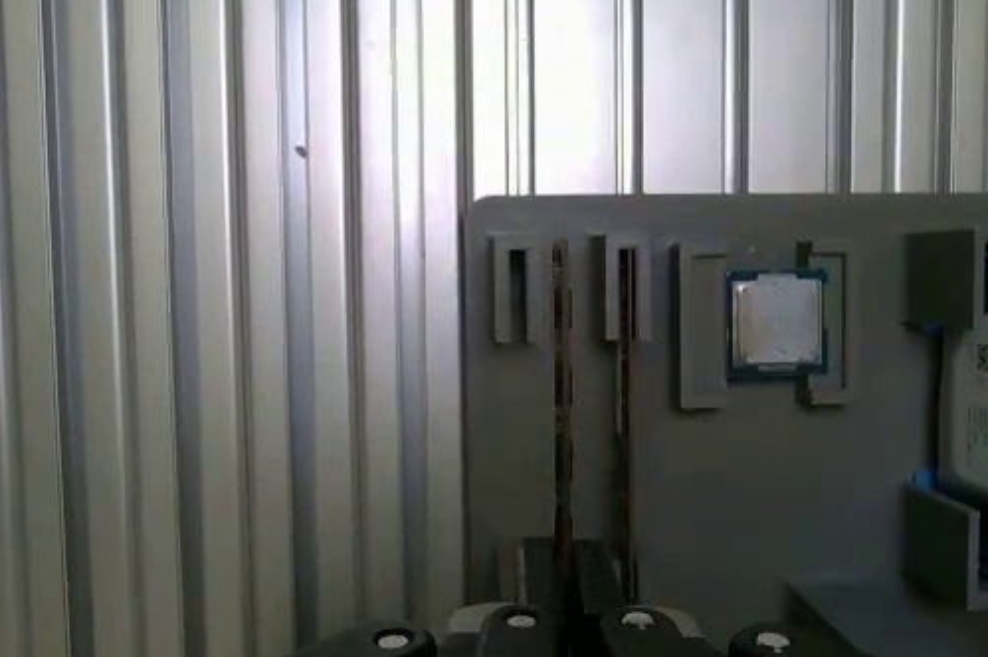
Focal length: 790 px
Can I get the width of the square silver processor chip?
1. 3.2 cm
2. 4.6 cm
1.
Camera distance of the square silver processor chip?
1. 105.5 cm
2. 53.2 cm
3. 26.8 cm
3.
